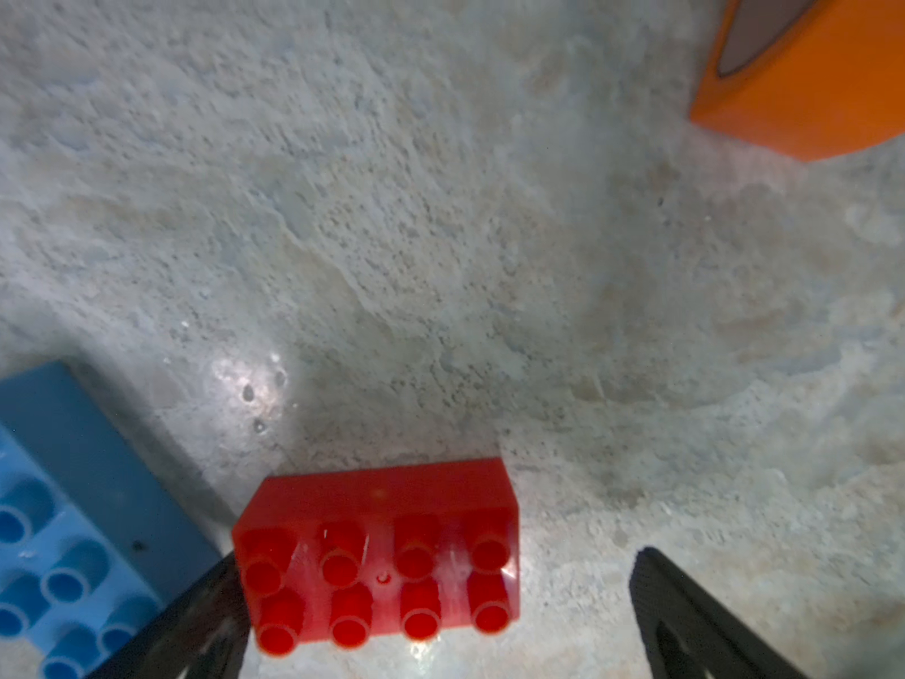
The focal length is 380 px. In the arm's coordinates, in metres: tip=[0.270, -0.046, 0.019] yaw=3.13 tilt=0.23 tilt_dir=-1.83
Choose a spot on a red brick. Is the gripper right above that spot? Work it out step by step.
Red brick: at (378, 552)
Spot straight below the gripper: (443, 562)
Gap right in the image ≈ -0.016 m
Gap up in the image ≈ 0.009 m
Image right, in the arm's axes = (cos(yaw), sin(yaw)) = (cos(3.13), sin(3.13)) = (-1.000, 0.012)
Image up, in the arm's axes = (-sin(yaw), cos(yaw)) = (-0.012, -1.000)
Move = gap right × image right + gap up × image up = -0.016 × (-1.000, 0.012) + 0.009 × (-0.012, -1.000) = (0.016, -0.009) m
New position = tip + move = (0.270, -0.046) + (0.016, -0.009) = (0.286, -0.055) m
Length of the move = √(0.016² + (-0.009)²) = 0.018 m
Lined up (within 0.02 m)? 0.018 < 0.02, so yes
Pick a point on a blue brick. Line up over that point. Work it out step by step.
Blue brick: at (42, 529)
Spot straight below the gripper: (443, 562)
Gap right in the image ≈ -0.087 m
Gap up in the image ≈ 0.016 m
Image right, in the arm's axes = (cos(yaw), sin(yaw)) = (cos(3.13), sin(3.13)) = (-1.000, 0.012)
Image up, in the arm's axes = (-sin(yaw), cos(yaw)) = (-0.012, -1.000)
Move = gap right × image right + gap up × image up = -0.087 × (-1.000, 0.012) + 0.016 × (-0.012, -1.000) = (0.087, -0.017) m
New position = tip + move = (0.270, -0.046) + (0.087, -0.017) = (0.357, -0.063) m
Length of the move = √(0.087² + (-0.017)²) = 0.089 m
Lined up before the move (within 0.02 m)? 0.089 ≥ 0.02, so no
